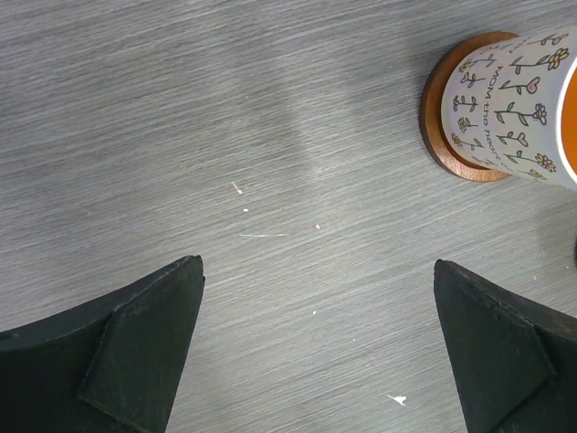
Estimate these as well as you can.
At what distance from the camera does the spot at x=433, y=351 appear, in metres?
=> 0.348 m
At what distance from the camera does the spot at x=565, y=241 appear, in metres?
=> 0.333 m
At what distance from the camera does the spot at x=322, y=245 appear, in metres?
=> 0.308 m
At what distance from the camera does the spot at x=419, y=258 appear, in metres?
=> 0.321 m
